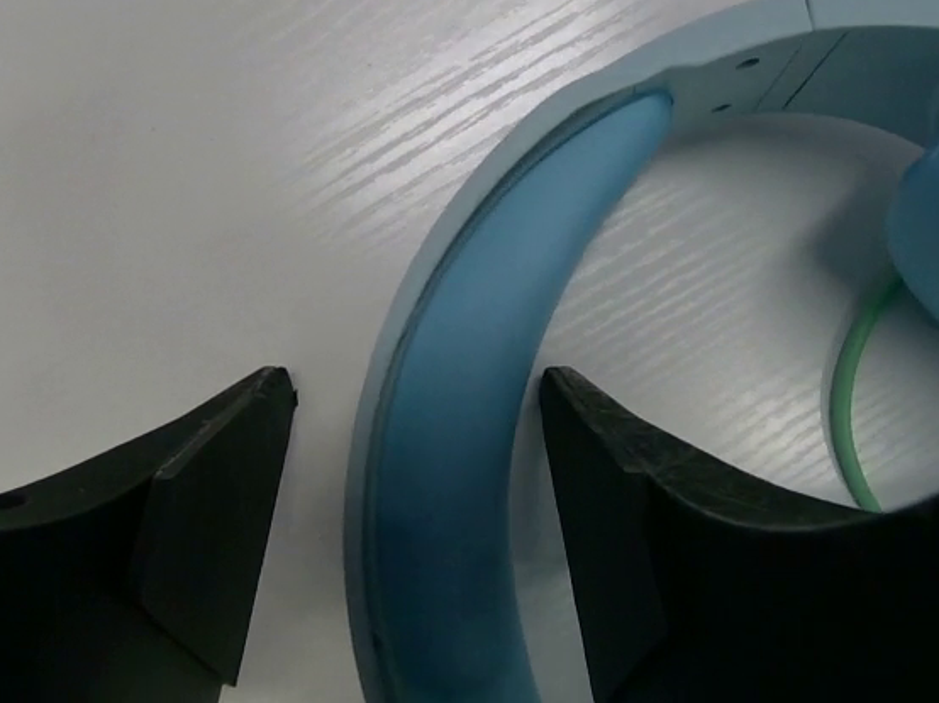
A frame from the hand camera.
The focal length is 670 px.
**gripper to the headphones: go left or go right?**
Right

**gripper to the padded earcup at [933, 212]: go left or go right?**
Right

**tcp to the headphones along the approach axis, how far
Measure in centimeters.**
2.7 centimeters

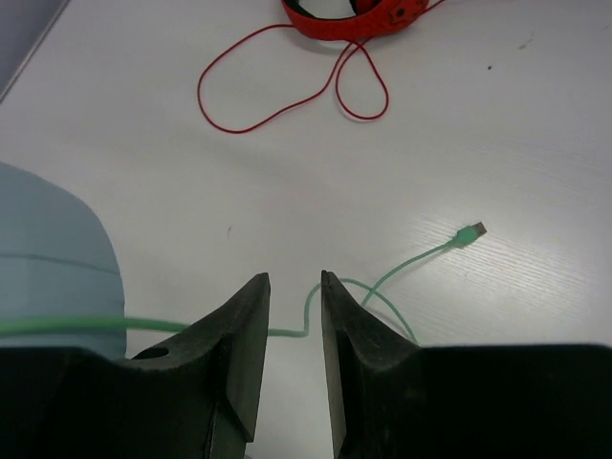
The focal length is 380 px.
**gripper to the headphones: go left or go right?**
Right

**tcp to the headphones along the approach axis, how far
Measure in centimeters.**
35.3 centimeters

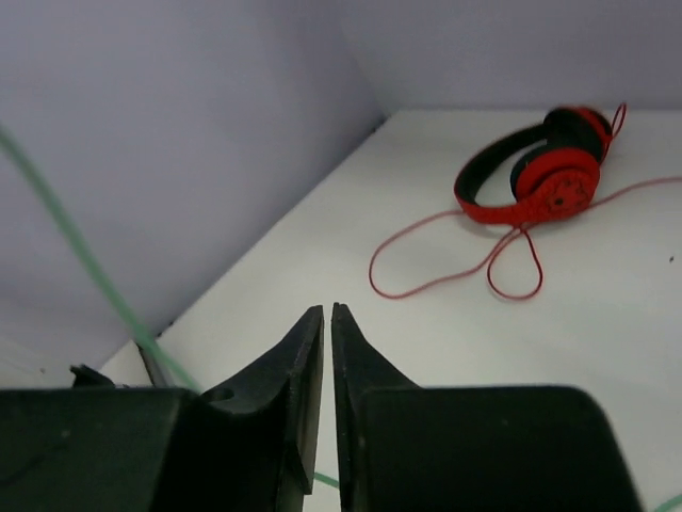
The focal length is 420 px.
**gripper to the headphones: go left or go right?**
Right

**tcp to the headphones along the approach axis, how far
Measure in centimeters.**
26.4 centimeters

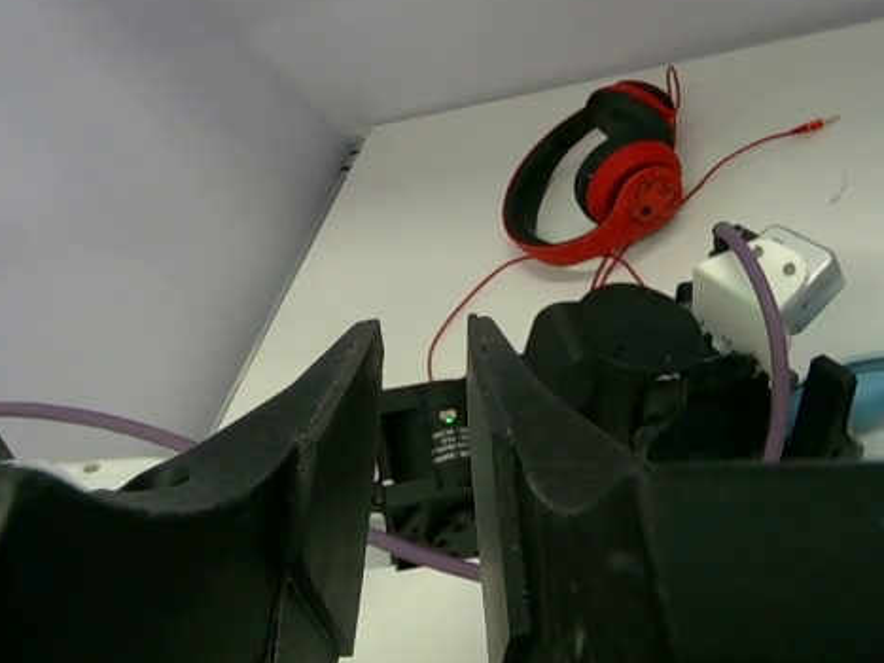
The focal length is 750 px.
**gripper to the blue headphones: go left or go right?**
Right

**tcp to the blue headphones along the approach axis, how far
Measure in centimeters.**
12.8 centimeters

